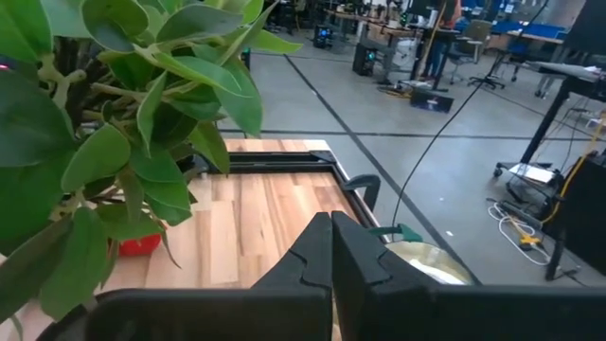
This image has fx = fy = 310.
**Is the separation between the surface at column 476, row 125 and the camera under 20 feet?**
yes

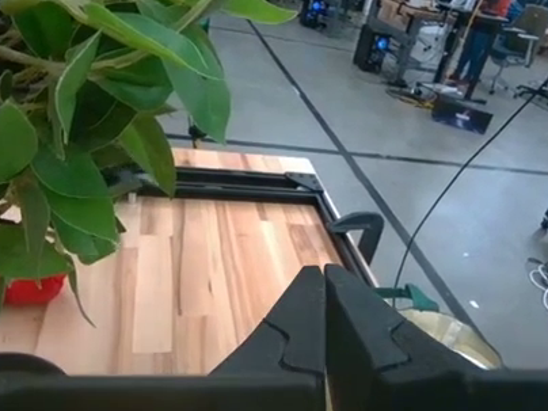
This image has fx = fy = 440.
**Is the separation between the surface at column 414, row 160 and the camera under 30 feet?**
yes

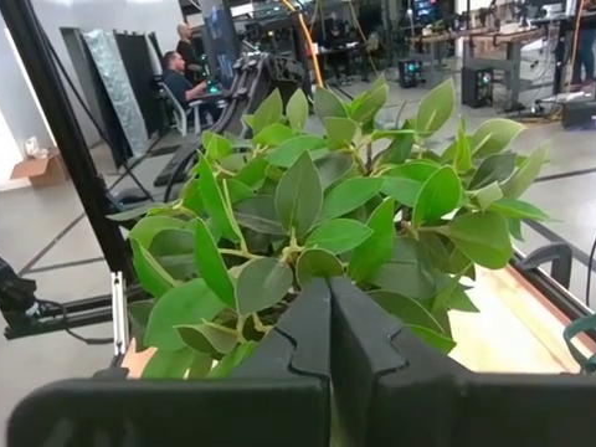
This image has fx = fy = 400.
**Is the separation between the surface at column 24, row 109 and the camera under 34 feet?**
yes

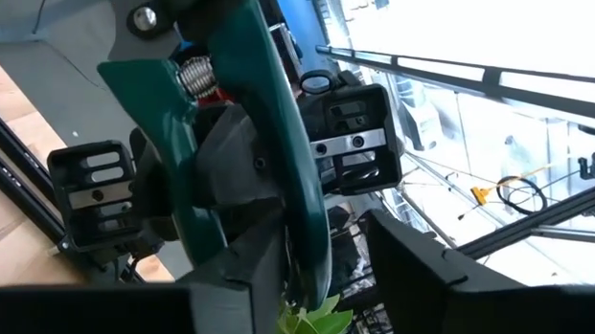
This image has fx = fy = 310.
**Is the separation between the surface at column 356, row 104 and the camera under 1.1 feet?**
yes

